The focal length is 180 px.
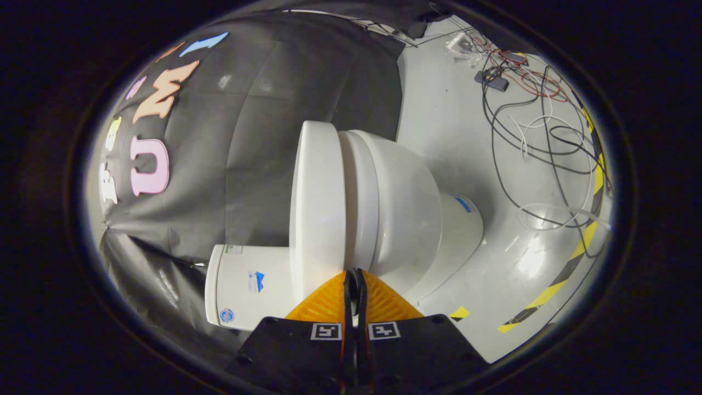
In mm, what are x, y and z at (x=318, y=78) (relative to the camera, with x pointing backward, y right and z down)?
(-502, -137, -541)

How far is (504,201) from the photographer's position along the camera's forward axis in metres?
0.305

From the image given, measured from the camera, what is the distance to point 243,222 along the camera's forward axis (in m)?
0.631

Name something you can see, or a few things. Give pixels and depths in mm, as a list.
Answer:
- nearby toilet (384, 203): 135 mm
- bare pale floor (455, 137): 441 mm

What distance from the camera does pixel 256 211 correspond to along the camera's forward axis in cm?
63.7

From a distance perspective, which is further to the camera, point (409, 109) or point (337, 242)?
point (409, 109)

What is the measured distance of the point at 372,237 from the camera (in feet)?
0.434

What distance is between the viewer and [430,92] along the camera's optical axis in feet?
1.731

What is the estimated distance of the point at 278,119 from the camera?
20.71 inches

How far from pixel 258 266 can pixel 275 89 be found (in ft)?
2.199

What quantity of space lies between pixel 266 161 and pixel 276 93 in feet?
0.971

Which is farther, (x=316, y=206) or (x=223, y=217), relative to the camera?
(x=223, y=217)

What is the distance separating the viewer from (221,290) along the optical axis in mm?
317

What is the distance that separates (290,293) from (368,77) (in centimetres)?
90.4

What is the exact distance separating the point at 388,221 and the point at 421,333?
3.65 inches

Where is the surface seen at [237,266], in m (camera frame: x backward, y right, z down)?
(-0.400, -0.333, 0.201)

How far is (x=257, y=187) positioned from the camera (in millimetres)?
601

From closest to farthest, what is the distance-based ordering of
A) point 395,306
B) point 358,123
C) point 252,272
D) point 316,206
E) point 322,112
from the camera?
point 395,306, point 316,206, point 252,272, point 322,112, point 358,123
